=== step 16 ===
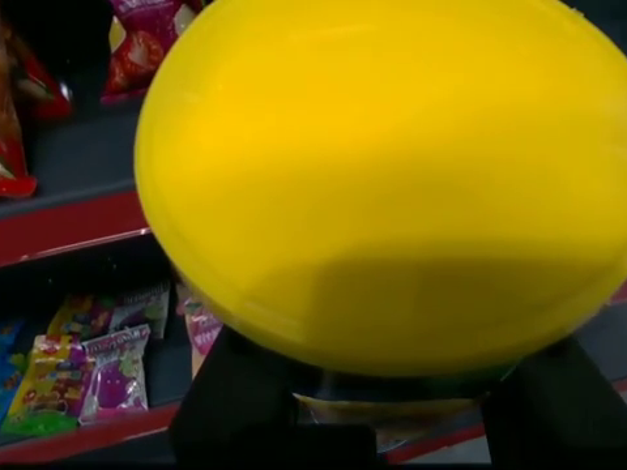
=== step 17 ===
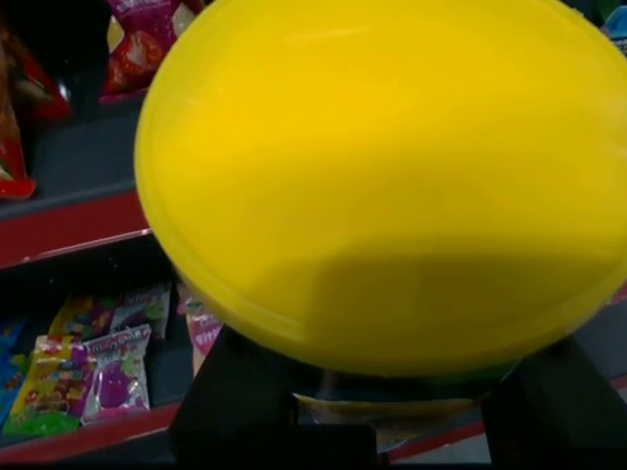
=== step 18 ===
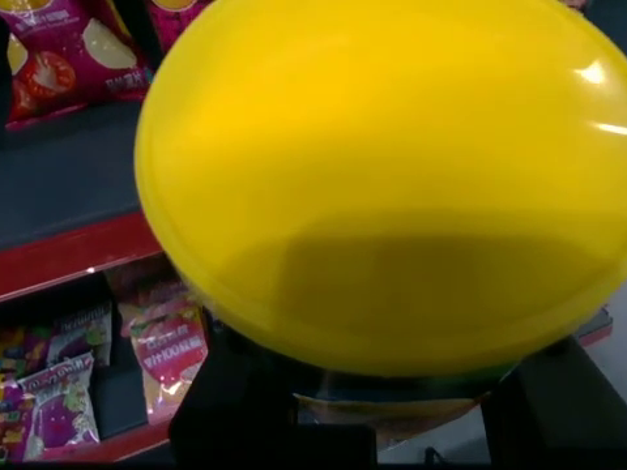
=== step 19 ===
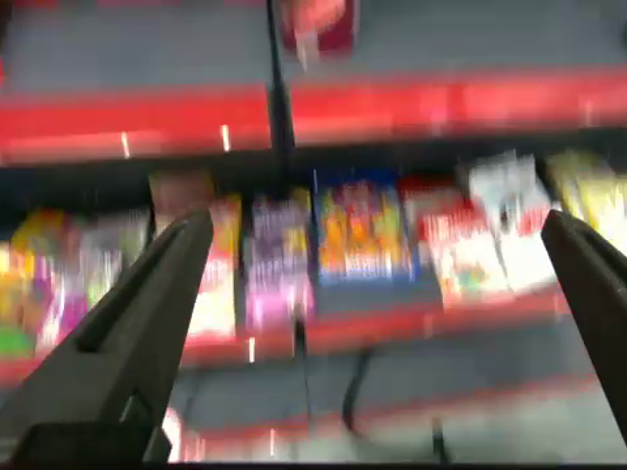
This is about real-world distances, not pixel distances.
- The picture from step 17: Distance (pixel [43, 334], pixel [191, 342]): 29 centimetres
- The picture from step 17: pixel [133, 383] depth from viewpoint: 69 centimetres
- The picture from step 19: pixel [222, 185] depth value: 82 centimetres
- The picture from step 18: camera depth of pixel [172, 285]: 80 centimetres
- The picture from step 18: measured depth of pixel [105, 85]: 46 centimetres
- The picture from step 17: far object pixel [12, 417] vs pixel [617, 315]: Pixel [617, 315]
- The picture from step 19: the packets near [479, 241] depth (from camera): 70 centimetres
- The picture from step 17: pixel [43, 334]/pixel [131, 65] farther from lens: Pixel [43, 334]
